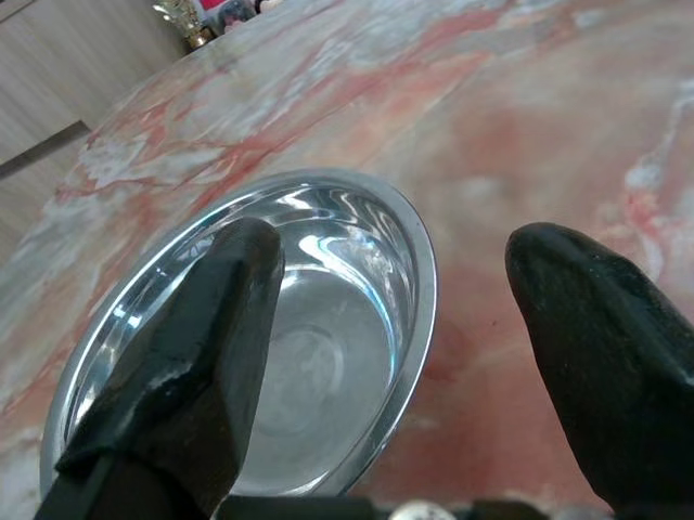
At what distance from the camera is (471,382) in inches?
5.37

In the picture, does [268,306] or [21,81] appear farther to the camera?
[21,81]

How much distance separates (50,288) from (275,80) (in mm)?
278

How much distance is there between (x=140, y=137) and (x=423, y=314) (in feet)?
1.719

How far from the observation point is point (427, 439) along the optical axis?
13.0 cm

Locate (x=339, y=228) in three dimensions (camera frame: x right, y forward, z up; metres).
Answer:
(-0.002, 0.179, 0.012)

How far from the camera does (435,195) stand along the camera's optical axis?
0.206m

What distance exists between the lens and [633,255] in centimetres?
14.6

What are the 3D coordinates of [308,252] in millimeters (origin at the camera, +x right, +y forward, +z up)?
(-16, 189, 1)

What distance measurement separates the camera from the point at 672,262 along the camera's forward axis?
0.138 metres

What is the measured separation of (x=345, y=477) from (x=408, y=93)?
0.839 ft

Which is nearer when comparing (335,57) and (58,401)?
(58,401)

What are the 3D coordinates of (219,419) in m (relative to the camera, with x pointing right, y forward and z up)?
(-0.018, 0.062, -0.023)

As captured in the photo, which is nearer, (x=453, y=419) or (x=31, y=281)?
(x=453, y=419)

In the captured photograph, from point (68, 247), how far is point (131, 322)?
26.1cm

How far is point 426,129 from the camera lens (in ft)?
0.819

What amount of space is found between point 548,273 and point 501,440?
6.3 cm

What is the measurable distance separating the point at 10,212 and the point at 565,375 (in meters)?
1.072

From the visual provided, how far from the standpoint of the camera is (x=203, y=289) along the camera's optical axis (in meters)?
0.067

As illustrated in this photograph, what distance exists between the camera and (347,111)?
1.030 feet

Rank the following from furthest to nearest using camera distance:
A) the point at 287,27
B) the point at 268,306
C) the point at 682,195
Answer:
1. the point at 287,27
2. the point at 682,195
3. the point at 268,306

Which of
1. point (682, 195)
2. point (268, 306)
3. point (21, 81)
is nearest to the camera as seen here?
point (268, 306)

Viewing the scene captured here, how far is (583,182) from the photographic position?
0.175 metres
